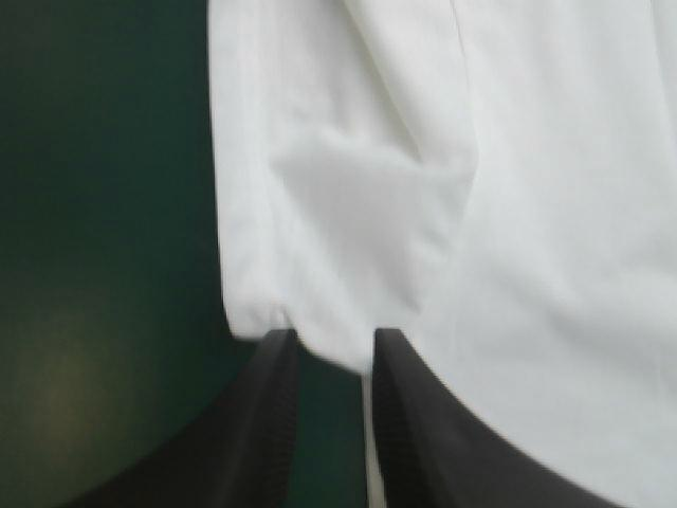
Quick sanity check: the T-shirt at x=349, y=202 more than 40 cm out from the camera? True or false? False.
Quick one: depth of the point at x=621, y=473? Tell me briefly. Maybe 21.0 cm.
How much distance separates the camera from the point at x=198, y=394? Tell me briefly. 20.2 cm from the camera.
